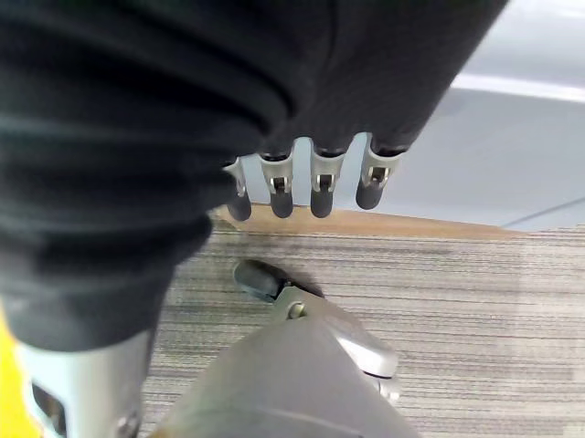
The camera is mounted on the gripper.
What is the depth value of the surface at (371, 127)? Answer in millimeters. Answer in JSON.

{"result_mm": 98}

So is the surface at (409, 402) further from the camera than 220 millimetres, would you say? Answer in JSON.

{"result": true}

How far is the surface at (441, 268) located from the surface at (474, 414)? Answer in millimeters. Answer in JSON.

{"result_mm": 268}

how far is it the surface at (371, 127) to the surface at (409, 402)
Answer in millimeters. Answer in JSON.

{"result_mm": 595}

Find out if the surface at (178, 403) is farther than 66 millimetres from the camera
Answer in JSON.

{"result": true}

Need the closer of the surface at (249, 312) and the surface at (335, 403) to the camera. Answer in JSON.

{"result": "surface at (335, 403)"}

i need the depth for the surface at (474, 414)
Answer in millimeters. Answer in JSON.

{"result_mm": 526}

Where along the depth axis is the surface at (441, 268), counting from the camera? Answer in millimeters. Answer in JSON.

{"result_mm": 561}

